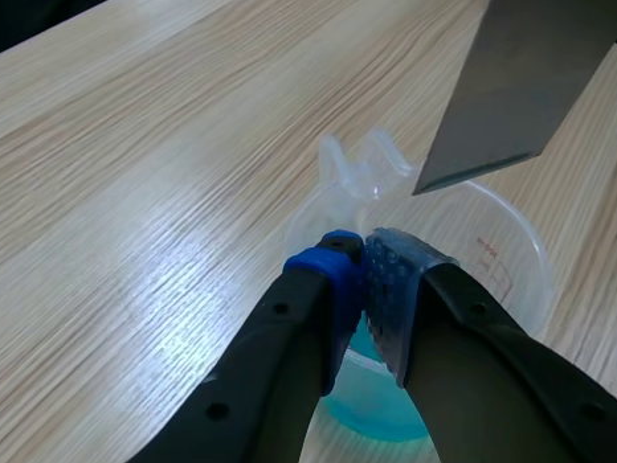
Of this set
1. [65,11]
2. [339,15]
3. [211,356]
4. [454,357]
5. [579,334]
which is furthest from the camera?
[65,11]

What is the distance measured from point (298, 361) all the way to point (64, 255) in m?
0.224

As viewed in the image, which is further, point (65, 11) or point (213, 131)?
point (65, 11)

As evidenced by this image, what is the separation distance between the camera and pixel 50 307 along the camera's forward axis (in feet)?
0.832

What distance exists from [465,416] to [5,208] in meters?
0.280

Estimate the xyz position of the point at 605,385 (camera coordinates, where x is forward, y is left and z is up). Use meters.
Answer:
(0.250, -0.146, -0.076)

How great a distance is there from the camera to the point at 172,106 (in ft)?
1.142

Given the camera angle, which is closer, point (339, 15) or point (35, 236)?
point (35, 236)

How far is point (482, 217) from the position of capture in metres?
0.205

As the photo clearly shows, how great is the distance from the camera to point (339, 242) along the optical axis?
0.124 metres

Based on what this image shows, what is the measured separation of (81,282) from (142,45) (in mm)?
204

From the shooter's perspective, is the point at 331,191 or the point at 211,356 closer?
the point at 331,191

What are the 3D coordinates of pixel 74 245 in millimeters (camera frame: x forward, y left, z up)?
(276, 123, -7)

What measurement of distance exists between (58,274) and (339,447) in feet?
0.531

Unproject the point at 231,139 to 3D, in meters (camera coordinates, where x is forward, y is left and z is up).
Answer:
(0.333, 0.049, 0.059)

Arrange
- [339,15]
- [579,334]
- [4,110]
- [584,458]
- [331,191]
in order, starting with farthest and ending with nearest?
[339,15] → [4,110] → [579,334] → [331,191] → [584,458]

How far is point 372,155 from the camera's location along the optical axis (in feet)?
0.751

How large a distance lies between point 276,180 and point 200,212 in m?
0.050

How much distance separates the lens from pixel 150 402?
0.230 metres

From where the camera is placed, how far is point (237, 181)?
31.2 cm

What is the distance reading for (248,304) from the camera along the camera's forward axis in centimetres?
26.3

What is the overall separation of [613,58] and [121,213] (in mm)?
409

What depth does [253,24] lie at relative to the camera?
0.413 meters
